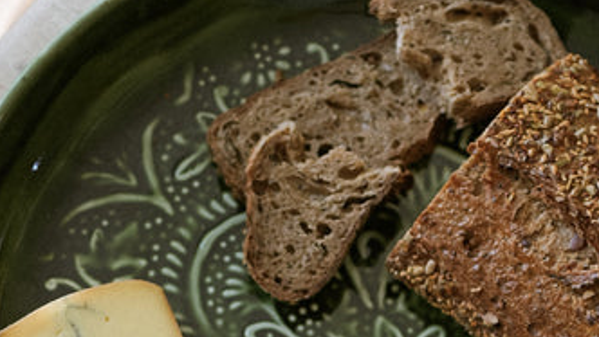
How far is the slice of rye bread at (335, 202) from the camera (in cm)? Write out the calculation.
Endpoints: (354, 151), (254, 281)
Actual size ≈ 9.6 cm
Size in the image = √((354 − 254)² + (281 − 151)²) = 164 px
Focal length ≈ 1630 px
Distance from the camera = focal length × actual size ÷ size in the image = 1630 × 9.6 ÷ 164 = 95.4 cm
